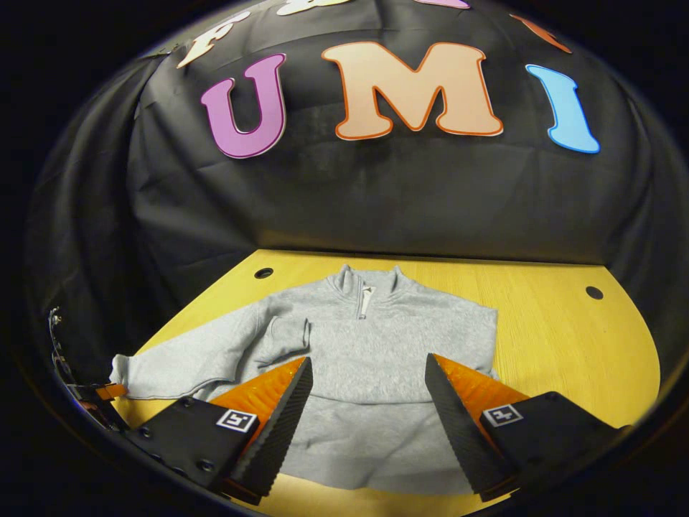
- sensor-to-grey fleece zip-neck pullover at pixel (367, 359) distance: 27.8 centimetres
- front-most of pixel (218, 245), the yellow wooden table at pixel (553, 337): The yellow wooden table at pixel (553, 337)
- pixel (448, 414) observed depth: 8.0 centimetres
